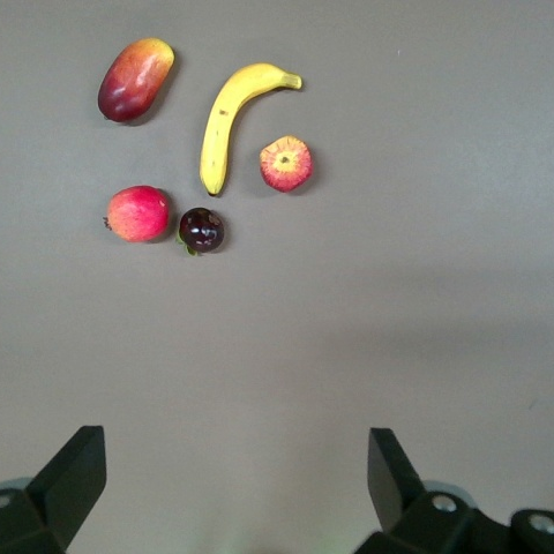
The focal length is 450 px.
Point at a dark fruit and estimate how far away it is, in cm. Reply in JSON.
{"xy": [200, 225], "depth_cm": 58.5}
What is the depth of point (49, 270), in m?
0.660
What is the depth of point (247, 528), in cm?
70.2
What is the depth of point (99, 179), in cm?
63.6
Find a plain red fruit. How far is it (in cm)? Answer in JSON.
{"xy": [136, 218], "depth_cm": 57.8}
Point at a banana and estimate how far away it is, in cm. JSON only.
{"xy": [254, 80], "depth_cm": 57.1}
